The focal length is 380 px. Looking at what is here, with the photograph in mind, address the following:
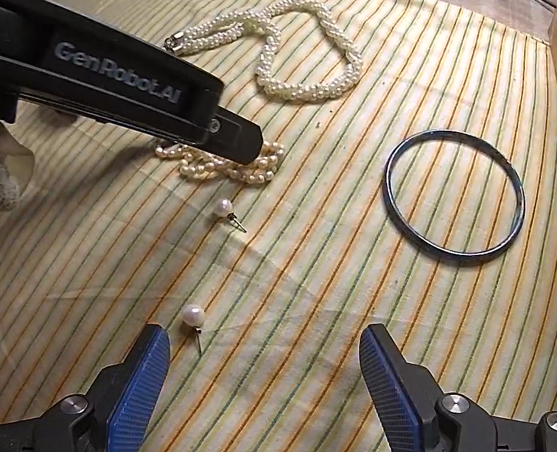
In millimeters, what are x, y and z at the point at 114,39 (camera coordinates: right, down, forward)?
(-34, -40, 67)

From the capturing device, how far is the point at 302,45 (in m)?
0.215

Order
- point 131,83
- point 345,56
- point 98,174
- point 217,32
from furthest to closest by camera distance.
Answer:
1. point 217,32
2. point 345,56
3. point 98,174
4. point 131,83

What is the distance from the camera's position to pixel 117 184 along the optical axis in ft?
0.584

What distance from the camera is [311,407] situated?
0.124 m

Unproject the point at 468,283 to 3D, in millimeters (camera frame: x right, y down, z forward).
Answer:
(77, 23, 137)

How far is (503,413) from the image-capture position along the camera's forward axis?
0.111m

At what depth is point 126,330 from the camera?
143mm

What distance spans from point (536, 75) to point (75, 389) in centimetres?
31.5

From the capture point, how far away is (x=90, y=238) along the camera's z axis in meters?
0.165

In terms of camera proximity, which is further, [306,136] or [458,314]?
[306,136]

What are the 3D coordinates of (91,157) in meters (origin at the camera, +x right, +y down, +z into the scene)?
(-0.105, -0.039, 0.190)

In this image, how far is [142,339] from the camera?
10.2 centimetres

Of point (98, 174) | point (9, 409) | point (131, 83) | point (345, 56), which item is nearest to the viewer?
point (131, 83)

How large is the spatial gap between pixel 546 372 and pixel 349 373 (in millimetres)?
85

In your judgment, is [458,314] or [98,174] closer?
[458,314]

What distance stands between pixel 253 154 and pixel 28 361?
0.473 feet

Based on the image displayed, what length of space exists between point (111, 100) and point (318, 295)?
0.103 metres

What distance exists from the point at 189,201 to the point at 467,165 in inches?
5.23

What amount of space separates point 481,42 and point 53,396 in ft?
1.053

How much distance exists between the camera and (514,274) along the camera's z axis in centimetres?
13.6

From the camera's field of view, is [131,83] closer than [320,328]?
Yes

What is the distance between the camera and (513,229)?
5.68 inches
